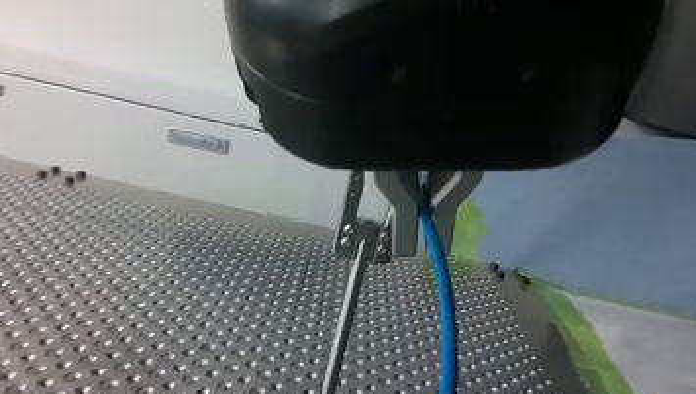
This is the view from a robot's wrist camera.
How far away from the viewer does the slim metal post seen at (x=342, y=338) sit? The slim metal post seen at (x=342, y=338) is at a depth of 321 mm.
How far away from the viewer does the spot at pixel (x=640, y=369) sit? The spot at pixel (x=640, y=369) is at a depth of 519 mm.
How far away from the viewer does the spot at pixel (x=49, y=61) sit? The spot at pixel (x=49, y=61) is at a depth of 1282 mm.
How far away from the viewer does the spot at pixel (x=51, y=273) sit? The spot at pixel (x=51, y=273) is at a depth of 453 mm.
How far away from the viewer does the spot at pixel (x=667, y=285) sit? The spot at pixel (x=667, y=285) is at a depth of 859 mm.
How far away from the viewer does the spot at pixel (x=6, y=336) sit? The spot at pixel (x=6, y=336) is at a depth of 363 mm.
